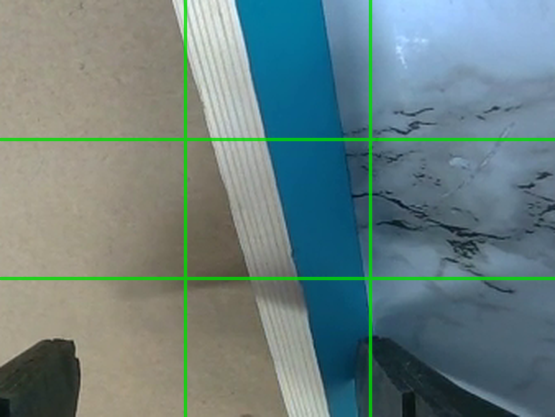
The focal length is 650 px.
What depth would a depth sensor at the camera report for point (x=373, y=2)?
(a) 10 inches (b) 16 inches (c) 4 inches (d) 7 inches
c
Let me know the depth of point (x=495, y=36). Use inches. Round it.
4 inches
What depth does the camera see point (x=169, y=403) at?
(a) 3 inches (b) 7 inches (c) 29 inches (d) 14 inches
b
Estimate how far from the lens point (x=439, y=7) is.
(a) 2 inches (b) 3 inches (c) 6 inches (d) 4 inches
d
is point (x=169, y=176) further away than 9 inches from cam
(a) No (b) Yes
a
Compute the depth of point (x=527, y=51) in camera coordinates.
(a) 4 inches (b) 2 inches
a
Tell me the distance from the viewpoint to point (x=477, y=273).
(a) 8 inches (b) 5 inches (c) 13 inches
b
